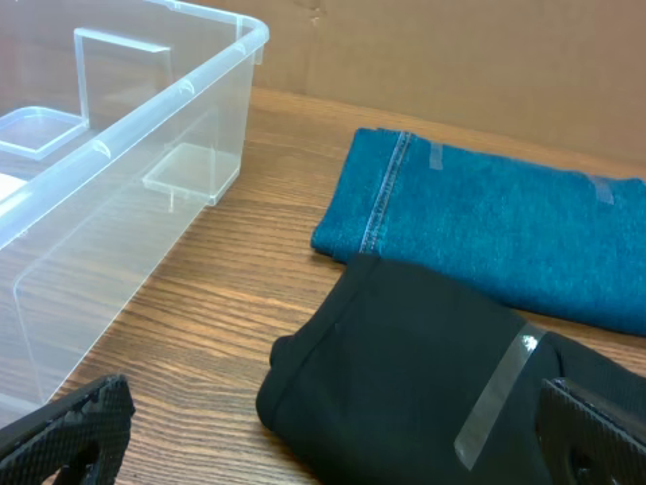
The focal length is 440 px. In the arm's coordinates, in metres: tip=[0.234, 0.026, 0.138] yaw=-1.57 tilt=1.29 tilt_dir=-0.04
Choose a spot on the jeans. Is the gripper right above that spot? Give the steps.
Jeans: pixel (571, 243)
Spot straight below the gripper: below the image
Error right in the image ≈ 0.199 m
Error up in the image ≈ 0.204 m
Image right, in the arm's axes = (cos(yaw), sin(yaw)) = (cos(-1.57), sin(-1.57)) = (0.001, -1.000)
Image up, in the arm's axes = (-sin(yaw), cos(yaw)) = (1.000, 0.001)
Move = error right * image right + error up * image up = 0.199 * (0.001, -1.000) + 0.204 * (1.000, 0.001) = (0.204, -0.199) m
Target = tip + move = (0.234, 0.026) + (0.204, -0.199) = (0.438, -0.173) m
Distance to move = sqrt(0.204^2 + (-0.199)^2) = 0.285 m
Lined up (within 0.02 m)? 0.285 >= 0.02, so no
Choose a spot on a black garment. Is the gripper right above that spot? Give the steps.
Black garment: pixel (382, 369)
Spot straight below the gripper: below the image
Error right in the image ≈ 0.044 m
Error up in the image ≈ 0.083 m
Image right, in the arm's axes = (cos(yaw), sin(yaw)) = (cos(-1.57), sin(-1.57)) = (0.001, -1.000)
Image up, in the arm's axes = (-sin(yaw), cos(yaw)) = (1.000, 0.001)
Move = error right * image right + error up * image up = 0.044 * (0.001, -1.000) + 0.083 * (1.000, 0.001) = (0.083, -0.044) m
Target = tip + move = (0.234, 0.026) + (0.083, -0.044) = (0.317, -0.018) m
Distance to move = sqrt(0.083^2 + (-0.044)^2) = 0.094 m
Lined up (within 0.02 m)? 0.094 >= 0.02, so no
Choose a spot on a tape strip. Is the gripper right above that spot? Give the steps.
Tape strip: pixel (473, 437)
Spot straight below the gripper: below the image
Error right in the image ≈ 0.086 m
Error up in the image ≈ 0.050 m
Image right, in the arm's axes = (cos(yaw), sin(yaw)) = (cos(-1.57), sin(-1.57)) = (0.001, -1.000)
Image up, in the arm's axes = (-sin(yaw), cos(yaw)) = (1.000, 0.001)
Move = error right * image right + error up * image up = 0.086 * (0.001, -1.000) + 0.050 * (1.000, 0.001) = (0.050, -0.086) m
Target = tip + move = (0.234, 0.026) + (0.050, -0.086) = (0.284, -0.060) m
Distance to move = sqrt(0.050^2 + (-0.086)^2) = 0.099 m
Lined up (within 0.02 m)? 0.099 >= 0.02, so no
